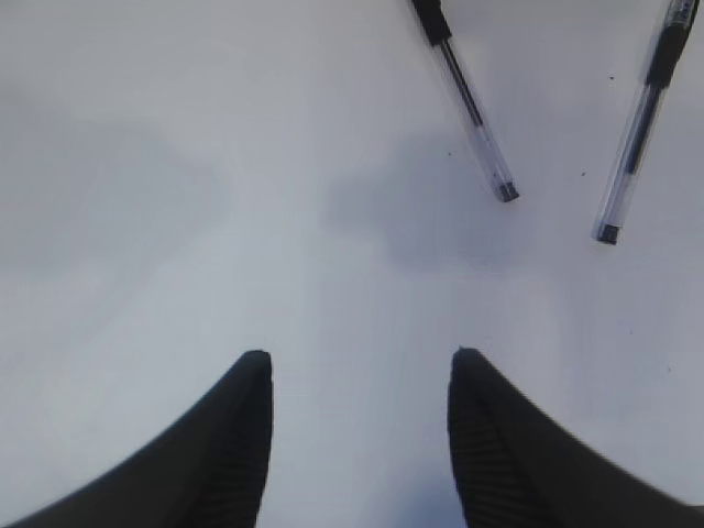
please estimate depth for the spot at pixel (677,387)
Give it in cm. 28.2 cm
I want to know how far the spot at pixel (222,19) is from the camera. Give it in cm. 25.3 cm
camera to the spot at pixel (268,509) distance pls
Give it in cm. 25.9 cm
